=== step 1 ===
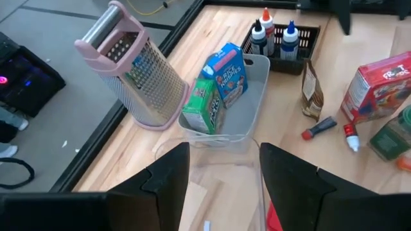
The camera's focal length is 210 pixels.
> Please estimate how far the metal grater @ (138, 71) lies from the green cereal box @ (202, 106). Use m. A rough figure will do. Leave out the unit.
0.14
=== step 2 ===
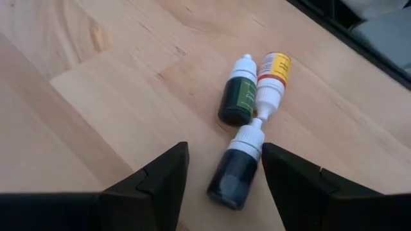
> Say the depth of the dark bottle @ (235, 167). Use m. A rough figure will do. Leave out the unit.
0.10
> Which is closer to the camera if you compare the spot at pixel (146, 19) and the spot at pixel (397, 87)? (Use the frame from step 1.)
spot at pixel (397, 87)
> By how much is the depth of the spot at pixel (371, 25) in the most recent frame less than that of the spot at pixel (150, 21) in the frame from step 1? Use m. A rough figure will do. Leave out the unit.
2.09
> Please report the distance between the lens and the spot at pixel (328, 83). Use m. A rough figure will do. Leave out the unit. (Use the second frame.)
0.16
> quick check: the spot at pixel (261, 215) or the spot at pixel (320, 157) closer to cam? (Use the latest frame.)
spot at pixel (261, 215)
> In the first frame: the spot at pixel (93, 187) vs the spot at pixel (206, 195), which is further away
spot at pixel (93, 187)
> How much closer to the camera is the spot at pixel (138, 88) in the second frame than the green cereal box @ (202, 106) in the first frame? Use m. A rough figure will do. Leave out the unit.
0.22
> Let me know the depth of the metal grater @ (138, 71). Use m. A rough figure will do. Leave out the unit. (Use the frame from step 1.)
0.39
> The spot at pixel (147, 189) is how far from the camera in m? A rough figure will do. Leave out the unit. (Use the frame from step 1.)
0.06
